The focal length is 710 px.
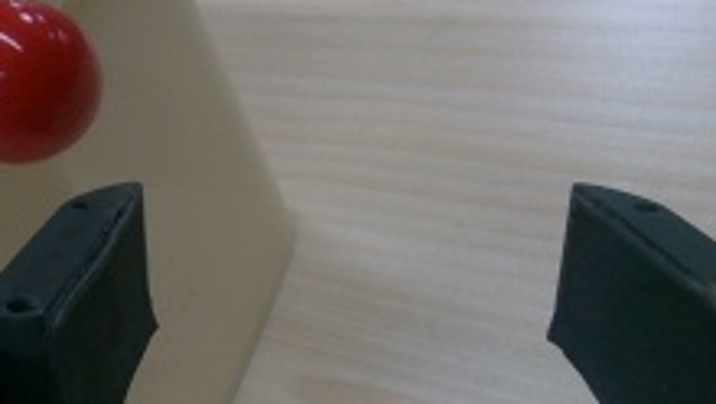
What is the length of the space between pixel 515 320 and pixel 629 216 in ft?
0.405

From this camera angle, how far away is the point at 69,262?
74 millimetres

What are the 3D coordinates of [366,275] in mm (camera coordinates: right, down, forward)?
(2, 23, 230)

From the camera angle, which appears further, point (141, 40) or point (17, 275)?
point (141, 40)

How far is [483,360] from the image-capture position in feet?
0.671

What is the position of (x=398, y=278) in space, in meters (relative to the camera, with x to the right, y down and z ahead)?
(0.012, 0.024, 0.227)

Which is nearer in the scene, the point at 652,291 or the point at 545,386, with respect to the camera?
the point at 652,291

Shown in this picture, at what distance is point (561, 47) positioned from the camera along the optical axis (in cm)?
27.0

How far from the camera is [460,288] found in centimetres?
22.0

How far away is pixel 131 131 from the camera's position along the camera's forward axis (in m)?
0.158

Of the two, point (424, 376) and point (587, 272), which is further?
point (424, 376)

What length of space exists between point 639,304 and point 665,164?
6.25 inches

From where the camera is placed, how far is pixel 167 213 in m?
0.176

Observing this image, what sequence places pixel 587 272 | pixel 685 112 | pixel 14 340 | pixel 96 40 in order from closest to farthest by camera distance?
pixel 14 340, pixel 587 272, pixel 96 40, pixel 685 112

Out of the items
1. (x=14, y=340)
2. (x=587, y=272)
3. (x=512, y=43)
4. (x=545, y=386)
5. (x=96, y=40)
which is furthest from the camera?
(x=512, y=43)

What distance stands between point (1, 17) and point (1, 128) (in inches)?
0.67

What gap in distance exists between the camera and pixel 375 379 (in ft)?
0.683

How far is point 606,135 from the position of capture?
241 millimetres

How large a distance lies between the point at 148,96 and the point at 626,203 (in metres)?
0.111

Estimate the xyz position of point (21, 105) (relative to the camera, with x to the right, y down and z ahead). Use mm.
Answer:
(-51, -15, 103)

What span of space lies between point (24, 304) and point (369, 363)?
0.503 feet

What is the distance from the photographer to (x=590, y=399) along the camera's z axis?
19.1 centimetres

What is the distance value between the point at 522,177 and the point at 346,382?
8.8cm
